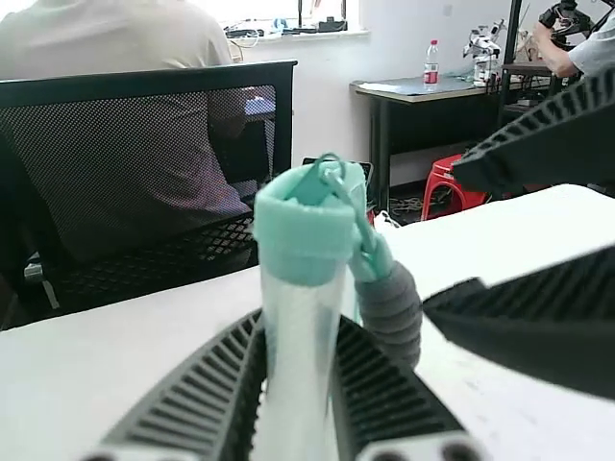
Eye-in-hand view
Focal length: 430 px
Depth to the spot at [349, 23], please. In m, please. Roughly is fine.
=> 2.13 m
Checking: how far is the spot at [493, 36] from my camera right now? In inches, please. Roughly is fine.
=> 74 in
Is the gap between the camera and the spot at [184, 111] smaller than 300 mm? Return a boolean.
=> false
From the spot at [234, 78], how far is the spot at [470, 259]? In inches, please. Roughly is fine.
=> 18 in
